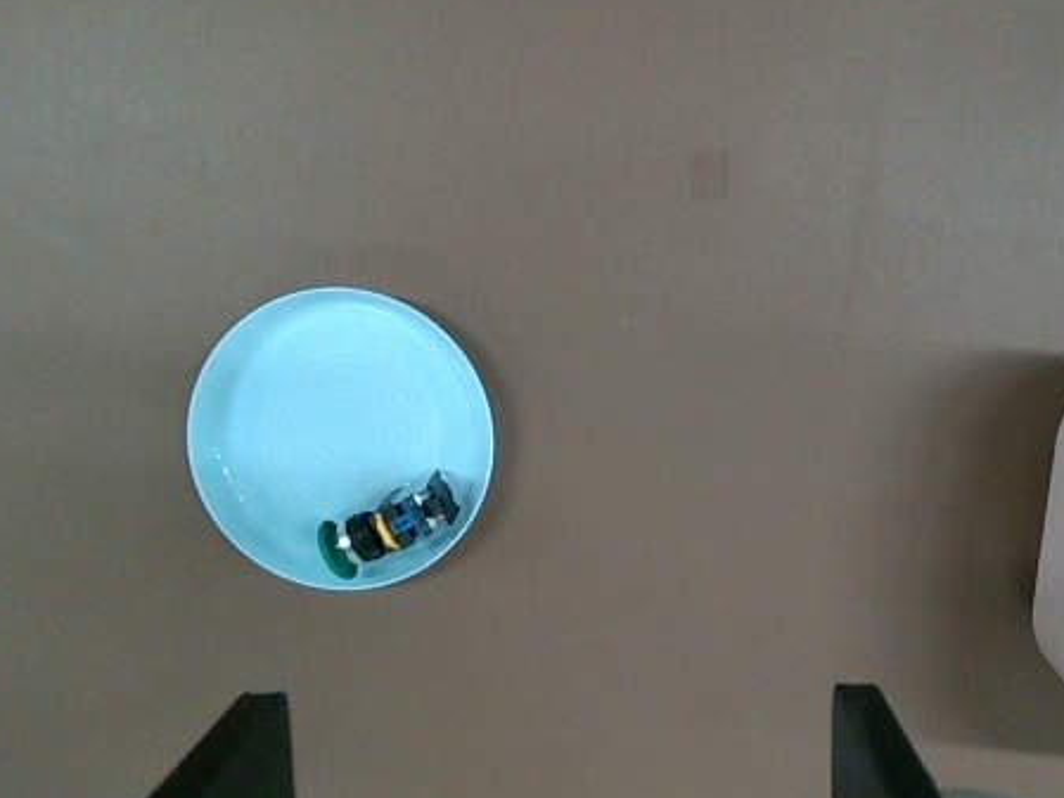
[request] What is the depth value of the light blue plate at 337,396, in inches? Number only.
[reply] 22.3
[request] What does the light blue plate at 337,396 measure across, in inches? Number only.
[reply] 7.3
